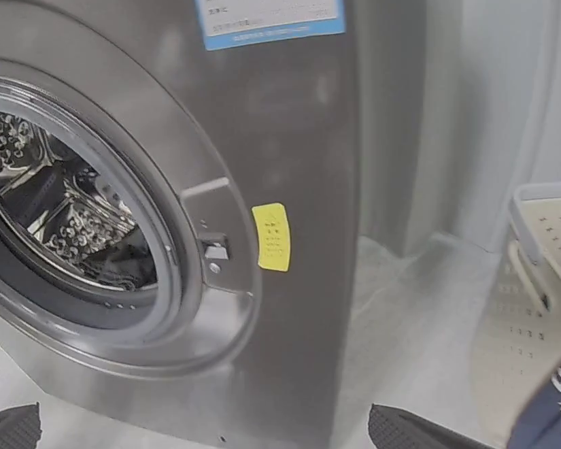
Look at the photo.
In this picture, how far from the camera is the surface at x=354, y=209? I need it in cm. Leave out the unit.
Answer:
21.3
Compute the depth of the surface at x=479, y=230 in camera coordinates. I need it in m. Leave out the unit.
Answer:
0.852
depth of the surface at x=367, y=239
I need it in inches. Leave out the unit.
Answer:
37.9
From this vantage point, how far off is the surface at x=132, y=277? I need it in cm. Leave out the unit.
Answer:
42.5
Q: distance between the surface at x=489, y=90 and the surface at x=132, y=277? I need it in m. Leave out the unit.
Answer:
0.757
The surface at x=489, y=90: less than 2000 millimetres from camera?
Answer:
yep
